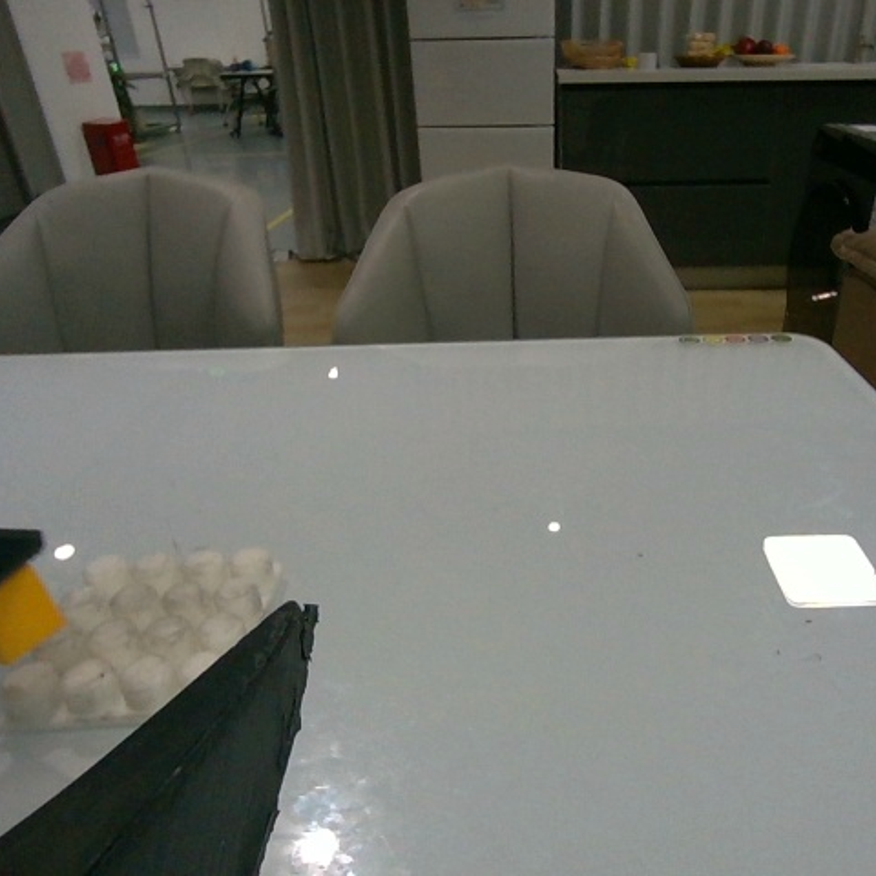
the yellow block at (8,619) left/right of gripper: Left
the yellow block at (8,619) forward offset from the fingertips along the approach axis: 17.7 cm
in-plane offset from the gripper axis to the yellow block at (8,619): Left: 25.1 cm, then down: 17.1 cm
